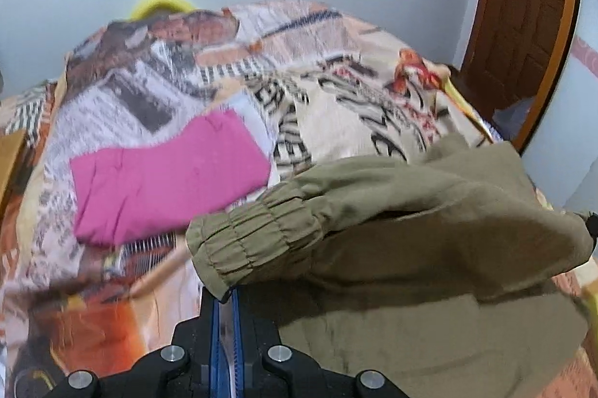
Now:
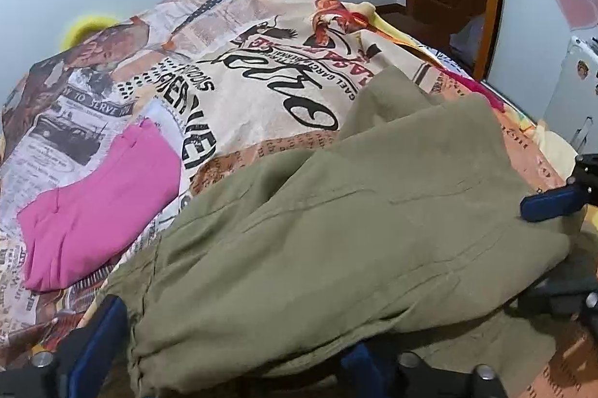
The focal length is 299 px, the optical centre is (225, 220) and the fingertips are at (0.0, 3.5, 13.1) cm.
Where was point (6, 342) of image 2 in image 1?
[46, 286]
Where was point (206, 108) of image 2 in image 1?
[301, 118]
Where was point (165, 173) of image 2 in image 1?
[252, 165]
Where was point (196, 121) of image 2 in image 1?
[290, 127]
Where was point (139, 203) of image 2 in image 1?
[219, 185]
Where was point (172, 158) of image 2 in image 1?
[259, 154]
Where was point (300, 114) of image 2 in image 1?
[382, 151]
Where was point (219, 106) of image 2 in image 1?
[311, 121]
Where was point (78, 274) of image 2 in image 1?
[135, 236]
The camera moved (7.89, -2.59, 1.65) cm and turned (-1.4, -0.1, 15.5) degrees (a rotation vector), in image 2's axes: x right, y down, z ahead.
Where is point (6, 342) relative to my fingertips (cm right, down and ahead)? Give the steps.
Match in image 1: (46, 286)
Lens distortion: too large to triangulate
Depth by eye ≈ 23.0 cm
Right of the camera ≈ -22.9 cm
Down from the camera ≈ 12.7 cm
Offset = (right, down, depth) - fingertips = (-22.9, 12.7, 23.0) - (0.0, 3.5, 13.1) = (-22.9, 9.2, 9.9) cm
Between the fingers? no
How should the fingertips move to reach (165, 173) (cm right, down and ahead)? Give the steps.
Match in image 1: (252, 165)
Lens distortion: small
With the camera's turn undone = (252, 165) rotated by (1.4, 0.1, -15.5) degrees = (236, 152)
Disparity in x = 236 - 165 = 71 px
Pixels from centre = 236 - 225 = 11 px
Depth = (focal length * move right - pixels from centre * move ahead) / disparity = (299 * 7.89 - 11 * 1.65) / 71 = (2359.11 - 18.15) / 71 = 2340.96 / 71 = 33.0 cm
Right of the camera ≈ -6.8 cm
Down from the camera ≈ -5.4 cm
Offset = (right, down, depth) - fingertips = (-6.8, -5.4, 33.0) - (0.0, 3.5, 13.1) = (-6.8, -8.9, 19.9) cm
Between the fingers? no
